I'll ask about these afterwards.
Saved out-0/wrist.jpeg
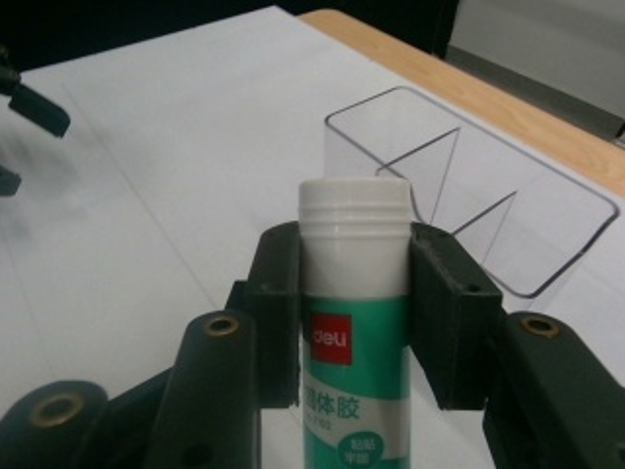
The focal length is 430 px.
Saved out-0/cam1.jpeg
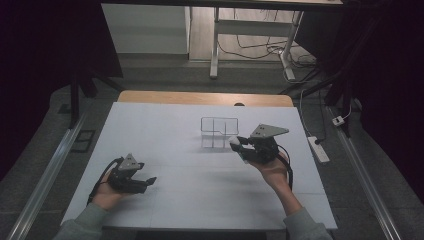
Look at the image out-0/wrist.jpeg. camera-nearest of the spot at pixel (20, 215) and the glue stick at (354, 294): the glue stick at (354, 294)
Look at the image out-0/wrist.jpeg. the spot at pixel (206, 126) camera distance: 39.2 cm
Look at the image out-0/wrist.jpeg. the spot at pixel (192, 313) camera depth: 25.8 cm
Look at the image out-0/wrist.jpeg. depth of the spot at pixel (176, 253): 29.2 cm
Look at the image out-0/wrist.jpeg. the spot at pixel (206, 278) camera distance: 27.7 cm
